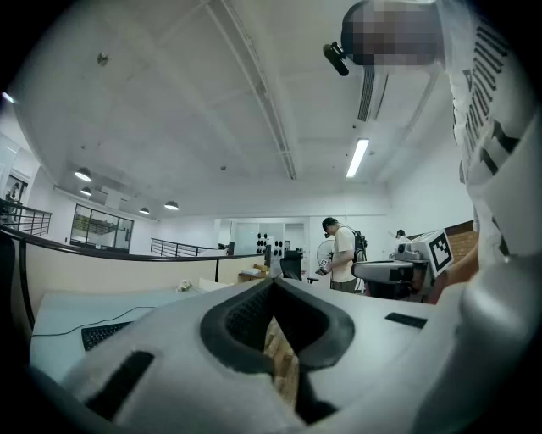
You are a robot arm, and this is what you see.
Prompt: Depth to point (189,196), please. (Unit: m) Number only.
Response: 5.2

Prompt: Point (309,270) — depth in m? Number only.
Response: 3.3

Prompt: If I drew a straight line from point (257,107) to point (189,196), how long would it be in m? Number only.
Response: 4.9

